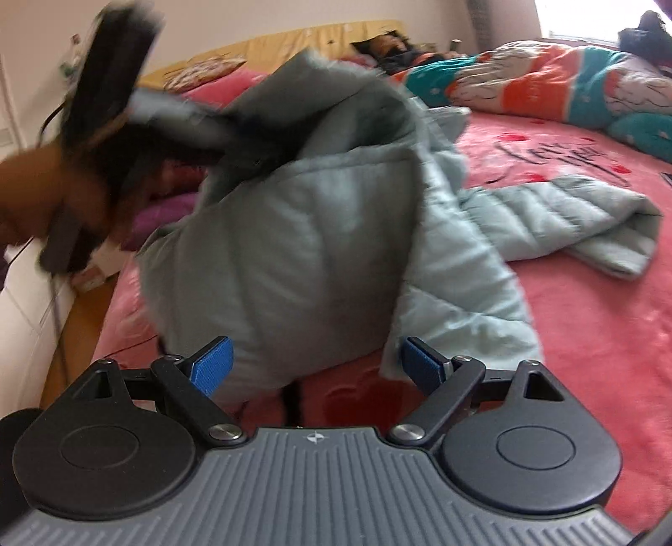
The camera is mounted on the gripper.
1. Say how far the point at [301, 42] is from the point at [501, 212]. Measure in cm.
approximately 188 cm
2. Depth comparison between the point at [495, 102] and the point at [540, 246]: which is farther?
the point at [495, 102]
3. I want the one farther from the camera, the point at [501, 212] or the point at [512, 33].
the point at [512, 33]
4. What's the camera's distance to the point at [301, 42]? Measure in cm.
approximately 155 cm
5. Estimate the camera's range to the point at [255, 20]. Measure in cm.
approximately 140 cm
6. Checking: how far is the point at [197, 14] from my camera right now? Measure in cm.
approximately 125 cm
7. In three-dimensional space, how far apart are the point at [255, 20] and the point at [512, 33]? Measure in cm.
approximately 181 cm
